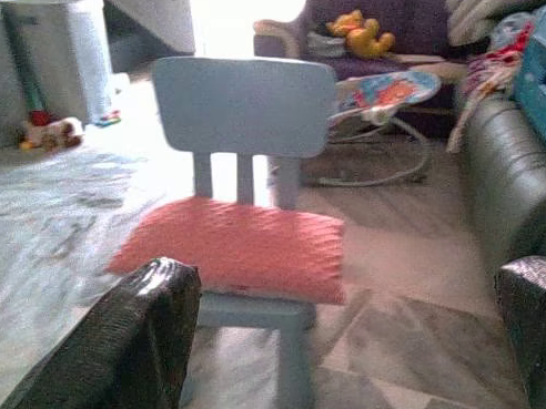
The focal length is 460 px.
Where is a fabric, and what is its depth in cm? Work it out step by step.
Location: (248, 249)
Edge pixels: (131, 232), (340, 264)
Apparent size = sqrt((340 - 131)**2 + (264 - 232)**2) = 211 px
True size ~ 39.3 cm
Depth = focal length * true size / apparent size = 460 * 39.3 / 211 = 85.7 cm
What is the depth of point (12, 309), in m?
1.130
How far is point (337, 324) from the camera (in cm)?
113.9
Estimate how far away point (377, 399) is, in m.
0.963
